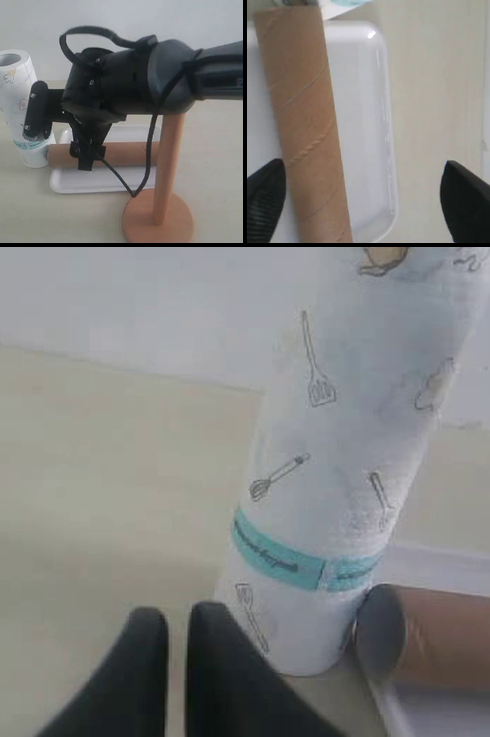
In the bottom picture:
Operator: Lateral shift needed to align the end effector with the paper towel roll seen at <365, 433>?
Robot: 7.8 cm to the right
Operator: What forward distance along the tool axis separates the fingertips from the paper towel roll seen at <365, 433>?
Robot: 18.8 cm
